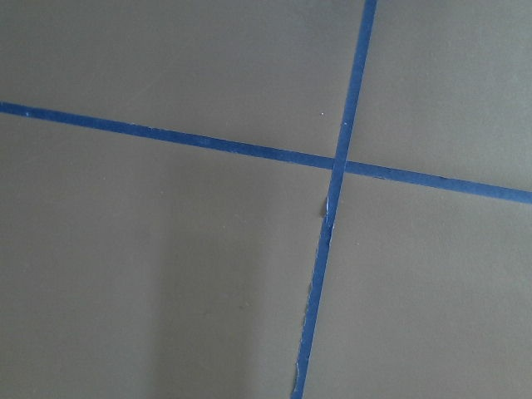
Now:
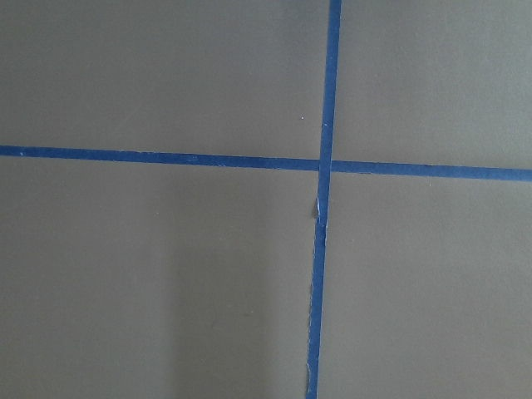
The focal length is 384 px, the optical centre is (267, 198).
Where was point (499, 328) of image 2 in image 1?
[492, 349]
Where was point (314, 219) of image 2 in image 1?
[321, 218]
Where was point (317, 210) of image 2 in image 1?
[325, 210]
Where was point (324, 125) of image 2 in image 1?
[344, 123]
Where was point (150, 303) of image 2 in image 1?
[143, 284]
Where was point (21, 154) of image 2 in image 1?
[26, 114]
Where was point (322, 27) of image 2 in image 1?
[354, 23]
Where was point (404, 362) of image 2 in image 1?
[394, 372]
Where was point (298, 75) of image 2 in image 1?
[323, 69]
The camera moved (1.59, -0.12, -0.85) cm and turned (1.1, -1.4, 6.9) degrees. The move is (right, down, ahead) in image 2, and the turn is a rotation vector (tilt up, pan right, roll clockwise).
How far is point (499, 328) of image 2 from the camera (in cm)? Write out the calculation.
Match in image 1: (492, 349)
Lens distortion: small
Without the rotation = (492, 349) rotated by (-1.1, 1.4, -6.9) degrees = (524, 331)
Disparity in x = 524 − 499 = 25 px
Pixels from centre = 524 − 267 = 257 px
Depth = (focal length × move right − pixels from centre × move ahead) ÷ disparity = (384 × 1.59 − 257 × (-0.85)) ÷ 25 = (610.56 − (-218.45)) ÷ 25 = 829.01 ÷ 25 = 33.2 cm
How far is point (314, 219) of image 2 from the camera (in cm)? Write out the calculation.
Match in image 1: (321, 218)
Lens distortion: small
Without the rotation = (321, 218) rotated by (-1.1, 1.4, -6.9) degrees = (333, 218)
Disparity in x = 333 − 314 = 19 px
Pixels from centre = 333 − 267 = 66 px
Depth = (focal length × move right − pixels from centre × move ahead) ÷ disparity = (384 × 1.59 − 66 × (-0.85)) ÷ 19 = (610.56 − (-56.1)) ÷ 19 = 666.66 ÷ 19 = 35.1 cm
